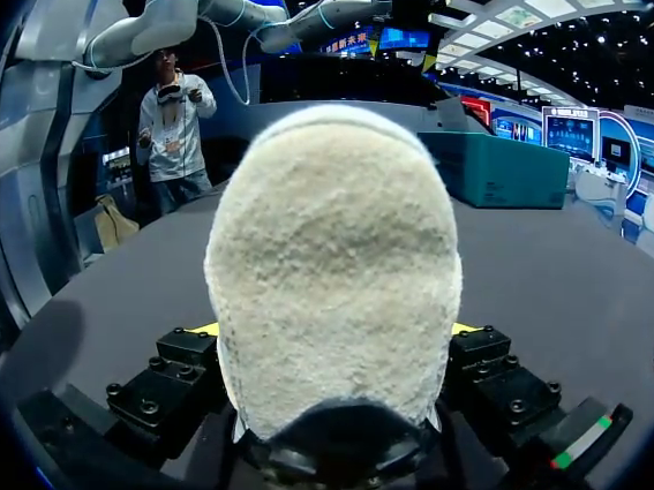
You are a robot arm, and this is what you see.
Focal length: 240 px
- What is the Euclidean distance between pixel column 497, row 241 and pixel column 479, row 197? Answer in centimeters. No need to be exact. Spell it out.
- sixteen centimetres
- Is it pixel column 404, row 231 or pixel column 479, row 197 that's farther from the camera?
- pixel column 479, row 197
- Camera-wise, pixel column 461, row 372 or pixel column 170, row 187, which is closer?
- pixel column 461, row 372
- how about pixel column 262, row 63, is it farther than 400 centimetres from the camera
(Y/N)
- N
